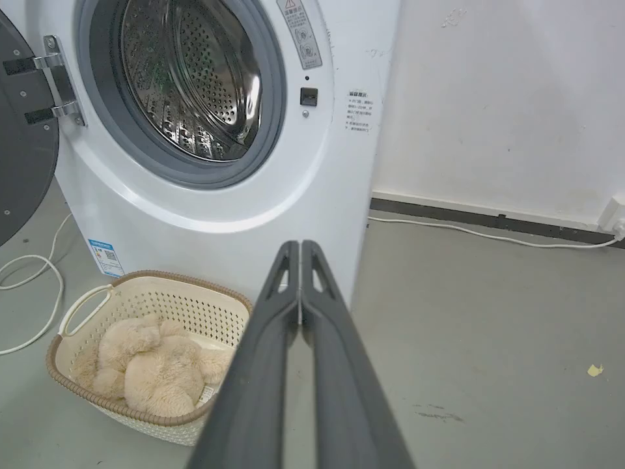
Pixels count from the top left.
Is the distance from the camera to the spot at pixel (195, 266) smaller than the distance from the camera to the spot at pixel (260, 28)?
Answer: no
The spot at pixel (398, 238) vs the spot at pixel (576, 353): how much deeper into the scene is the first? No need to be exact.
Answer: 307 mm
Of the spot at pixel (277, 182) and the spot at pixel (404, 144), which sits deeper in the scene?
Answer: the spot at pixel (404, 144)
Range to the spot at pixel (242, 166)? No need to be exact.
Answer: 501 mm
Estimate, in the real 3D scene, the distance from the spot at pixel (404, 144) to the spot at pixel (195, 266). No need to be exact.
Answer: 680 mm
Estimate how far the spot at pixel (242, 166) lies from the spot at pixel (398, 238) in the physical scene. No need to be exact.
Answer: 629 mm
